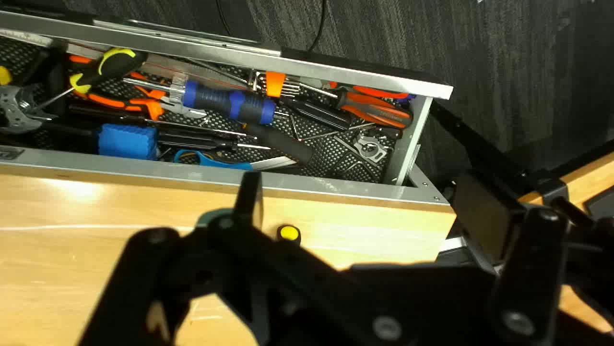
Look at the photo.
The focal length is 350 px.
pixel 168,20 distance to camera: 3.8 feet
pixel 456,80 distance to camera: 4.5 feet
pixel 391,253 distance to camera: 1.6 feet
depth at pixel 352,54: 4.2 feet
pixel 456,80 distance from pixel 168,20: 3.5 feet
